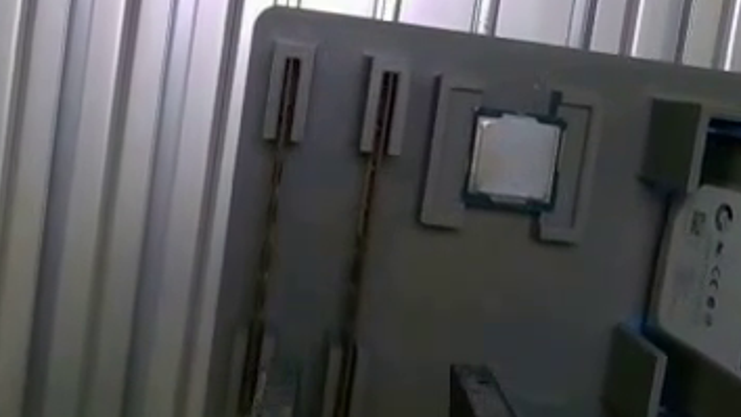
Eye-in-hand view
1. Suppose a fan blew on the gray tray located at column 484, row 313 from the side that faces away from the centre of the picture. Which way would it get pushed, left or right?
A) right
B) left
B
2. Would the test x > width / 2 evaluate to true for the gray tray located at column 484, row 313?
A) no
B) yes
B
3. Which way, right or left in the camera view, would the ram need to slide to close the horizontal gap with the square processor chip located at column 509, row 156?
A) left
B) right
B
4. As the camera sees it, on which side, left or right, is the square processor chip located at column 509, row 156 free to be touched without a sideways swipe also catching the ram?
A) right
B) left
A
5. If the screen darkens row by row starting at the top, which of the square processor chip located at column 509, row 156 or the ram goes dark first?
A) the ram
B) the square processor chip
B
